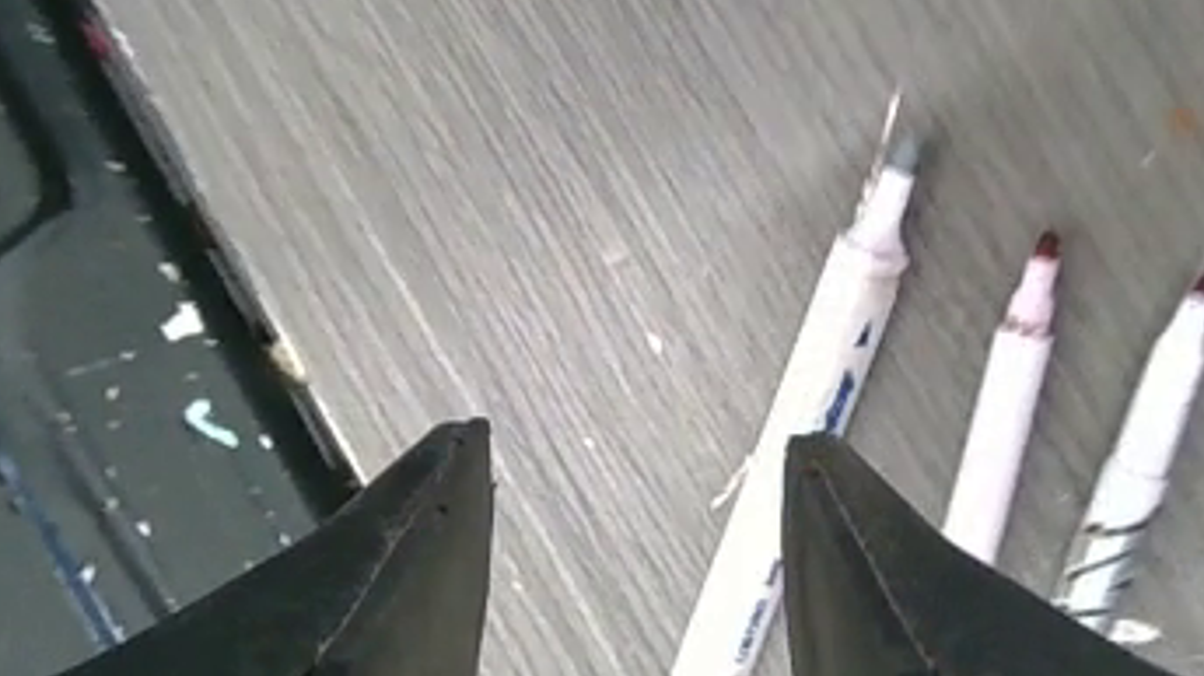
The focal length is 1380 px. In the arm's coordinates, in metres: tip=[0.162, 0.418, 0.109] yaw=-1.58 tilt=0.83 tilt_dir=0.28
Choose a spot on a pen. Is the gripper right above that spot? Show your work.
Pen: pixel (862, 274)
Spot straight below the gripper: (798, 353)
Offset right in the picture ≈ 0.012 m
Offset up in the picture ≈ 0.014 m
Picture right, in the arm's axes = (cos(yaw), sin(yaw)) = (cos(-1.58), sin(-1.58)) = (-0.009, -1.000)
Picture up, in the arm's axes = (-sin(yaw), cos(yaw)) = (1.000, -0.009)
Move = offset right × picture right + offset up × picture up = 0.012 × (-0.009, -1.000) + 0.014 × (1.000, -0.009) = (0.014, -0.012) m
New position = tip + move = (0.162, 0.418) + (0.014, -0.012) = (0.176, 0.406) m
Length of the move = √(0.014² + (-0.012)²) = 0.018 m
Lined up (within 0.02 m)? 0.018 < 0.02, so yes
